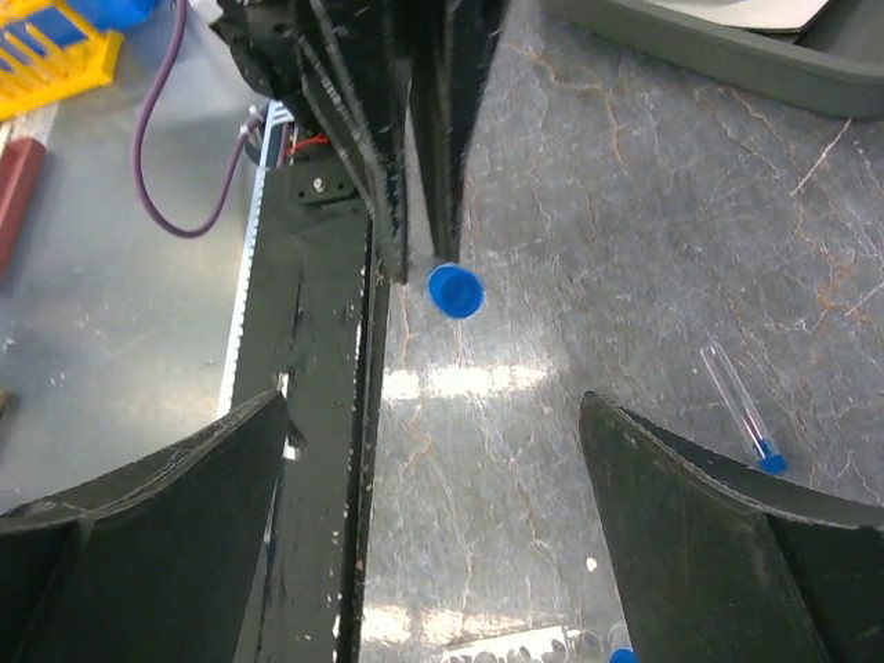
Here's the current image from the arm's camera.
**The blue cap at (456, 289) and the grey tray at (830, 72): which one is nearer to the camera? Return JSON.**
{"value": "blue cap"}

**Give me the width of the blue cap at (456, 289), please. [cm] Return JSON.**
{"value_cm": 1.4}

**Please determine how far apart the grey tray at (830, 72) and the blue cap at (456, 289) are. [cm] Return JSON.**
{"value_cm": 32.2}

